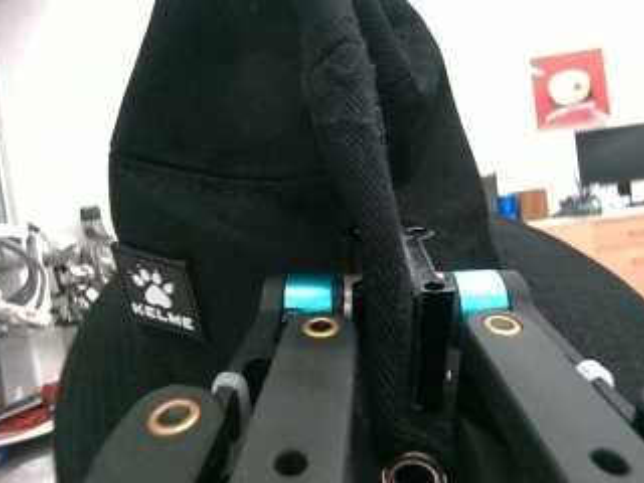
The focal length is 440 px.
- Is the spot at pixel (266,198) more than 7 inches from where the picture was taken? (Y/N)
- N.
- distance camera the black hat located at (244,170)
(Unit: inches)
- 4.6 inches.
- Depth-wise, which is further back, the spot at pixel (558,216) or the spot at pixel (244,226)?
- The spot at pixel (558,216).
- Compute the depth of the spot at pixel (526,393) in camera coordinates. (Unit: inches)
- 2.2 inches.
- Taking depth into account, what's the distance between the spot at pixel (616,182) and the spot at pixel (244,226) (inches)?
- 122.2 inches.
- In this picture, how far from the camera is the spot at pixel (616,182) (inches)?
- 102.4 inches.
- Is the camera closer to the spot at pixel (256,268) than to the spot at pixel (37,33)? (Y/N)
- Y.
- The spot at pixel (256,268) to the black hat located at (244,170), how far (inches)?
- 1.1 inches.
